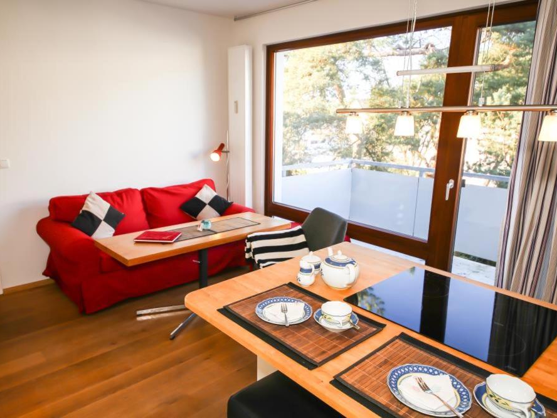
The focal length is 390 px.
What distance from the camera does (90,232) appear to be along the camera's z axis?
3.47 m

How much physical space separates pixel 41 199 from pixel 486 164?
392cm

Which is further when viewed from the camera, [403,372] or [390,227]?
[390,227]

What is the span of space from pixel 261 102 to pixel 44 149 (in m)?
2.35

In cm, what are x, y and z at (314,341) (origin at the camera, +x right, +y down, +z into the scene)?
(13, 48, 143)

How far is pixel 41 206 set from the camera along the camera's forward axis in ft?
12.2

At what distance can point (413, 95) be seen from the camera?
133 inches

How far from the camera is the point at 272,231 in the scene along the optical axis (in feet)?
10.4

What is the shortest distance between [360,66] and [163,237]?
8.01 feet

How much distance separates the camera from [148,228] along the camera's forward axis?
13.4 ft

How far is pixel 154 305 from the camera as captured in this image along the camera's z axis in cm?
345

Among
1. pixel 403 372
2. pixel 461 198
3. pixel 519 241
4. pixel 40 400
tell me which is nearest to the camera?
pixel 403 372

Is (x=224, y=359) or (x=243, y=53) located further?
(x=243, y=53)

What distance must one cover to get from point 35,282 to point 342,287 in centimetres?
331

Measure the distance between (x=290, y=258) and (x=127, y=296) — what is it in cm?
152

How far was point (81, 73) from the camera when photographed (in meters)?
3.78

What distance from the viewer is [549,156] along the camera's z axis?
2.51 m

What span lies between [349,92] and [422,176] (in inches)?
45.2

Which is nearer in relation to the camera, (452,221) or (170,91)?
(452,221)

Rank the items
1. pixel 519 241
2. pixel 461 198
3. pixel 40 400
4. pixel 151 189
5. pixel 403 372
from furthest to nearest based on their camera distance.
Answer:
1. pixel 151 189
2. pixel 461 198
3. pixel 519 241
4. pixel 40 400
5. pixel 403 372

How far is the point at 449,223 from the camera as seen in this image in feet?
10.5

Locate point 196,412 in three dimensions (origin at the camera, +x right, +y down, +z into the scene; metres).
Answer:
(-0.47, 1.16, 2.23)

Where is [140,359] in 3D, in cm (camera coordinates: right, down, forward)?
(-96, 104, 269)
